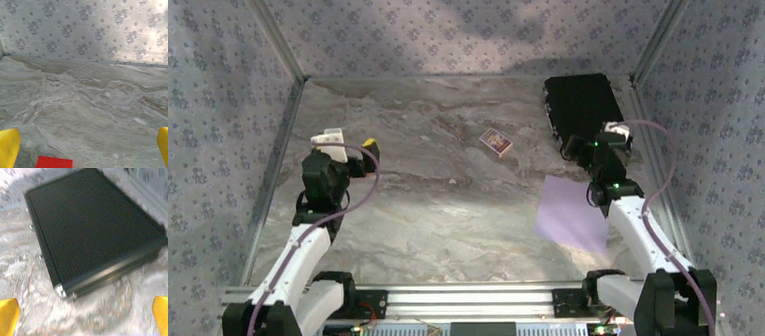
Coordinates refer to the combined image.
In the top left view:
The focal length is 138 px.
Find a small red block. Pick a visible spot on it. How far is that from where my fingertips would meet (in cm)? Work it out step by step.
Where the fingertips would meet: pixel (88, 135), depth ≈ 9.3 cm
Small red block: pixel (53, 163), depth ≈ 22.9 cm
Ahead = object depth - fingertip depth = 22.9 - 9.3 = 13.6 cm
Right of the fingertips ≈ -5.5 cm
Down from the fingertips ≈ 9.8 cm
Straight-line distance = √(ahead² + right² + down²) = √(13.6² + (-5.5)² + 9.8²) = 17.6 cm
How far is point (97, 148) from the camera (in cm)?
28.3
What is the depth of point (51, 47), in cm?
51.5
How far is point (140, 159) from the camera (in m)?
0.275
